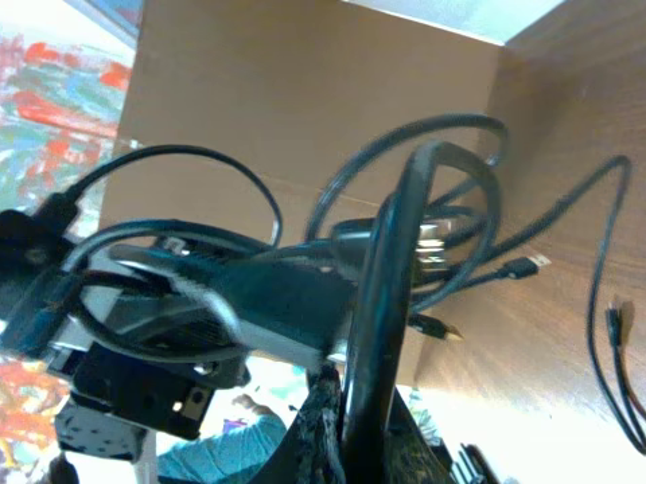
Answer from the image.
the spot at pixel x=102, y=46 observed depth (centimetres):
235
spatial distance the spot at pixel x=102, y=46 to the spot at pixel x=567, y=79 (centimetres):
242
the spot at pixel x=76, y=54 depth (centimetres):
235
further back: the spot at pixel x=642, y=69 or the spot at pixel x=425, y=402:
spot at pixel x=425, y=402
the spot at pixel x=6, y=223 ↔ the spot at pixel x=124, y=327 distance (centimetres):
7
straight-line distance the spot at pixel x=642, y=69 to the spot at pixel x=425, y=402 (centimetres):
72
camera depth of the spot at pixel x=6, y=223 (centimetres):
20
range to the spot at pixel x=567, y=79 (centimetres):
64
